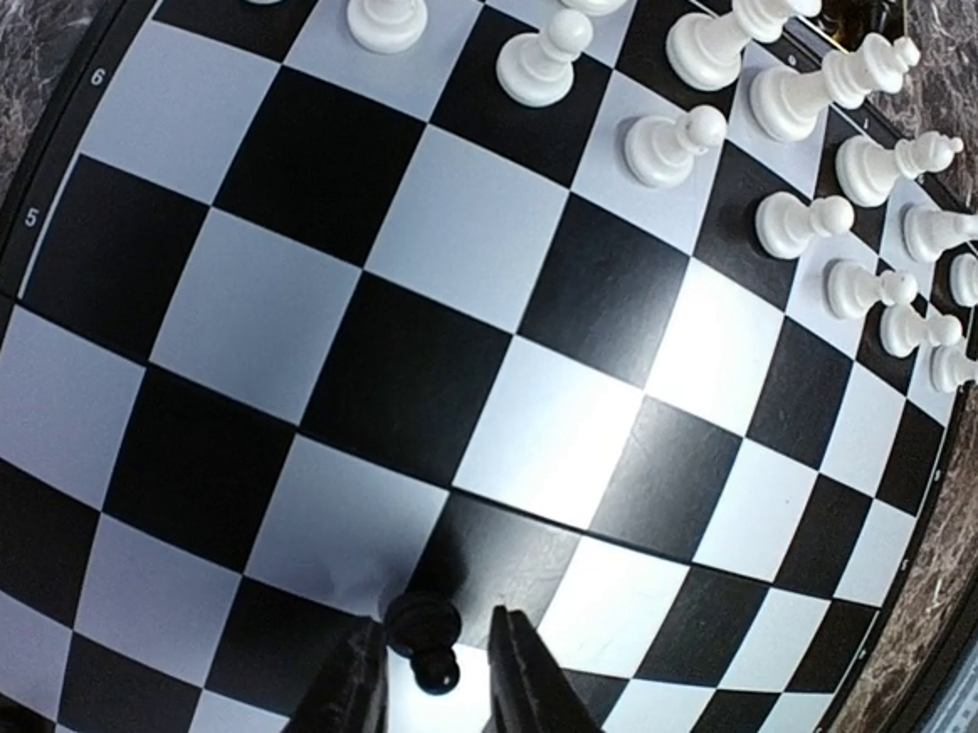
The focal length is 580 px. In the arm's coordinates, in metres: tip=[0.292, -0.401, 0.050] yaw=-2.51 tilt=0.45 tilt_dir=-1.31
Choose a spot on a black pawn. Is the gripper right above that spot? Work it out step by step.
Black pawn: at (424, 624)
Spot straight below the gripper: (436, 629)
Gap right in the picture ≈ -0.002 m
Gap up in the picture ≈ -0.002 m
Picture right, in the arm's axes = (cos(yaw), sin(yaw)) = (cos(-2.51), sin(-2.51)) = (-0.807, -0.590)
Picture up, in the arm's axes = (-sin(yaw), cos(yaw)) = (0.590, -0.807)
Move = gap right · picture right + gap up · picture up = -0.002 · (-0.807, -0.590) + (-0.002) · (0.590, -0.807) = (0.000, 0.003) m
New position = tip + move = (0.292, -0.401) + (0.000, 0.003) = (0.292, -0.398) m
Distance to move = √(0.000² + 0.003²) = 0.003 m
Lined up (within 0.02 m)? 0.003 < 0.02, so yes
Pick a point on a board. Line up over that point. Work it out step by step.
Board: at (341, 328)
Spot straight below the gripper: (436, 629)
Gap right in the picture ≈ -0.014 m
Gap up in the picture ≈ 0.055 m
Picture right, in the arm's axes = (cos(yaw), sin(yaw)) = (cos(-2.51), sin(-2.51)) = (-0.807, -0.590)
Picture up, in the arm's axes = (-sin(yaw), cos(yaw)) = (0.590, -0.807)
Move = gap right · picture right + gap up · picture up = -0.014 · (-0.807, -0.590) + 0.055 · (0.590, -0.807) = (0.044, -0.036) m
New position = tip + move = (0.292, -0.401) + (0.044, -0.036) = (0.336, -0.437) m
Distance to move = √(0.044² + (-0.036)²) = 0.057 m
Lined up to begin with (within 0.02 m)? 0.057 ≥ 0.02, so no
